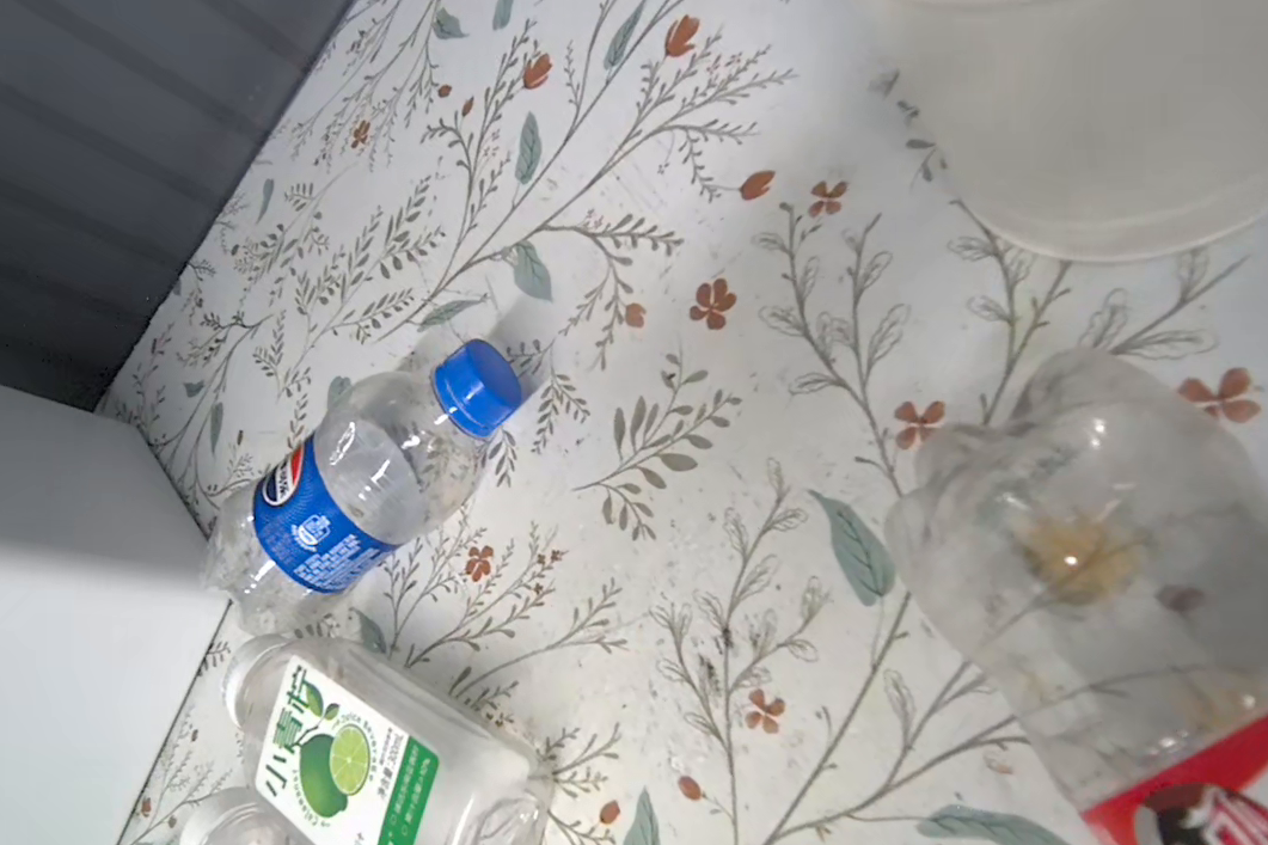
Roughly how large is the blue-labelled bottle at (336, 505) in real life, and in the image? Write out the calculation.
Actual size ≈ 14.5 cm
Edges: (232, 594), (507, 361)
Apparent size = √((507 − 232)² + (594 − 361)²) = 360 px
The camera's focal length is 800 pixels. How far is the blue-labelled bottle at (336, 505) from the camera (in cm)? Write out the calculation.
Depth = focal length × actual size / apparent size = 800 × 14.5 / 360 = 32.2 cm
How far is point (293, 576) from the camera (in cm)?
32.2
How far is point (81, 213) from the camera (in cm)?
54.1
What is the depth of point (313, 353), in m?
0.427
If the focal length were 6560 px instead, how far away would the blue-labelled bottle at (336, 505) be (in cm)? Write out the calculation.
Depth = focal length × actual size / apparent size = 6560 × 14.5 / 360 = 264.2 cm
